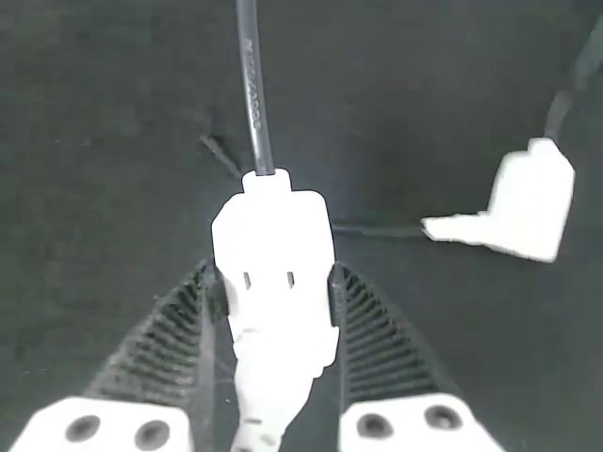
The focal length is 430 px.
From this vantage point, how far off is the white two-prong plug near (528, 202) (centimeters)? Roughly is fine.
About 20cm

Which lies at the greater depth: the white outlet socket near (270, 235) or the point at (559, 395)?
The point at (559, 395)

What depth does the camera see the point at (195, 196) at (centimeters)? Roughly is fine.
About 21cm

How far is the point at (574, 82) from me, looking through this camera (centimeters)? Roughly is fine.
About 22cm

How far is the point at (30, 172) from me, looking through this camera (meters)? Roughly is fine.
About 0.20m

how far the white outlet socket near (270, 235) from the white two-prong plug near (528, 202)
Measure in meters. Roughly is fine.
About 0.14m

